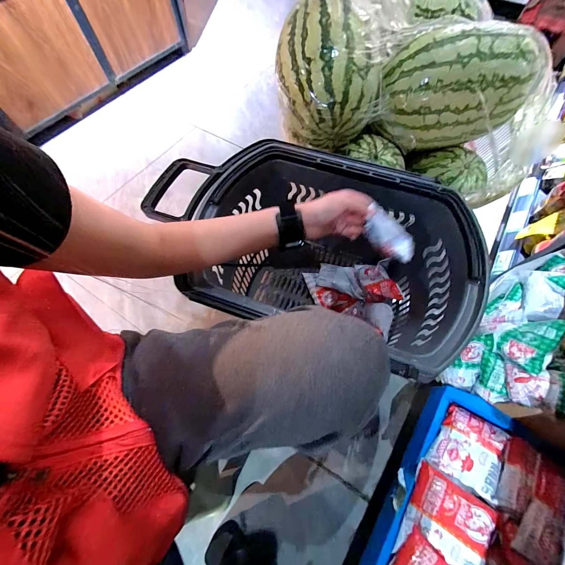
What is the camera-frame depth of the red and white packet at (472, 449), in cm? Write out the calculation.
Edges: (424, 458), (496, 498)
True size across the view ≈ 14.6 cm
Size in the image = sqrt((496 - 424)^2 + (498 - 458)^2) = 82 px
Focal length ≈ 260 px
Depth = focal length * true size / size in the image = 260 * 14.6 / 82 = 46.3 cm
